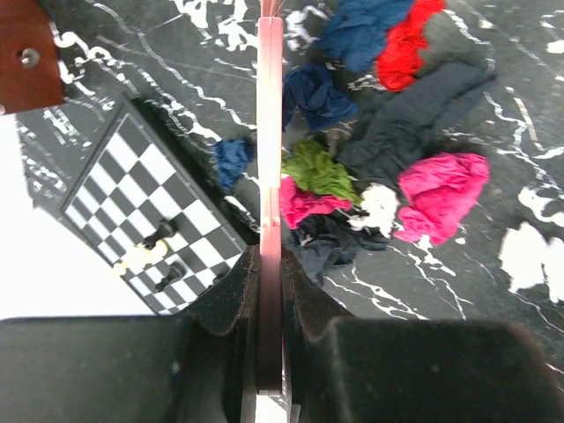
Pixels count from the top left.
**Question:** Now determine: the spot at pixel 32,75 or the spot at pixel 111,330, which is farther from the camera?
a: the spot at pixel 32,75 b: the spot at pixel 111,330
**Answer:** a

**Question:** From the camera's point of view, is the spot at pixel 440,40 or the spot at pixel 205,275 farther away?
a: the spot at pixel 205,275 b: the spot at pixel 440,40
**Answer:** a

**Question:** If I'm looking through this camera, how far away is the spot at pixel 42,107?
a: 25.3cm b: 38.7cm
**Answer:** b

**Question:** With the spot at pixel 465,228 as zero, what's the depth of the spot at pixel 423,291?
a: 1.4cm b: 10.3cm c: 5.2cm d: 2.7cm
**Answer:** c

